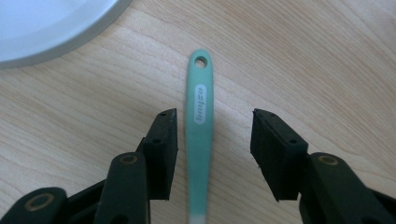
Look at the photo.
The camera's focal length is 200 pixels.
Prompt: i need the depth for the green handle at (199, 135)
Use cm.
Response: about 12.6 centimetres

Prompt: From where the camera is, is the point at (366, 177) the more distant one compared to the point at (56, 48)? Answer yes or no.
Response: yes

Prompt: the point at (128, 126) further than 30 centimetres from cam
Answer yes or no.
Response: no

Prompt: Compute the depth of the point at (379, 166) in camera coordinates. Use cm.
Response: about 14.7 centimetres

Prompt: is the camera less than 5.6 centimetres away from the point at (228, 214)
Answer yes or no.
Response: no

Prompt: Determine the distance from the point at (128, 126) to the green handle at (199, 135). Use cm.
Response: about 4.5 centimetres

